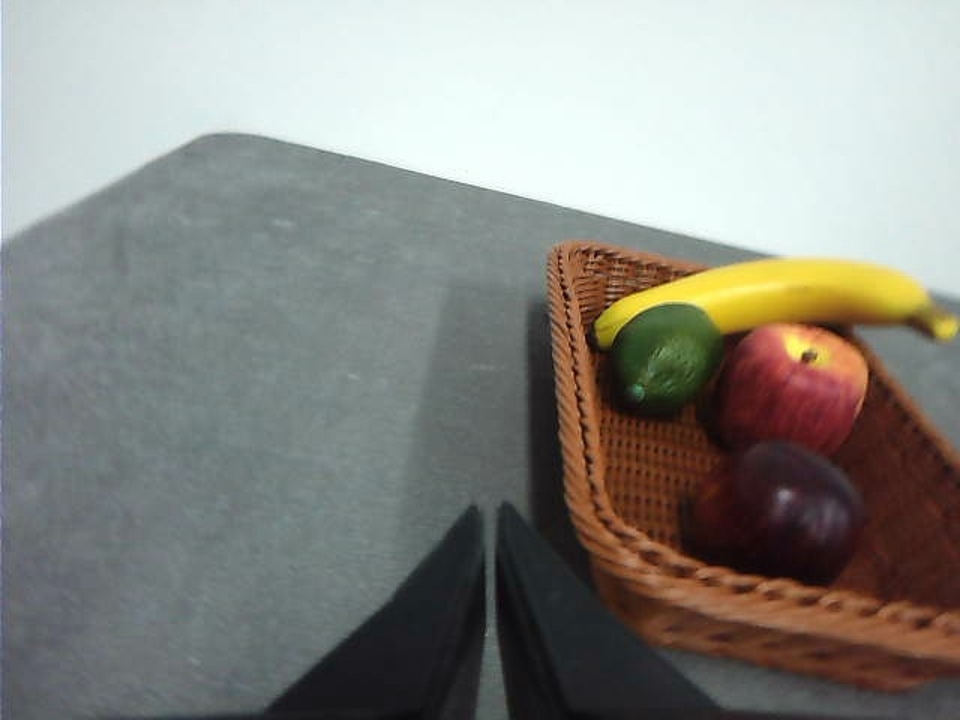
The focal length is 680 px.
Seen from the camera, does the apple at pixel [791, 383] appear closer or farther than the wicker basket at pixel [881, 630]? farther
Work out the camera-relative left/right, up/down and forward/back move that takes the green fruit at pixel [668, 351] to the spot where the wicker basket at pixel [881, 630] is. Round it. 0.03 m to the right; 0.09 m down; 0.14 m back
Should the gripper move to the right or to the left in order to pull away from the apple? left
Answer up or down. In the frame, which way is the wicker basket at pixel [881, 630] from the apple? down
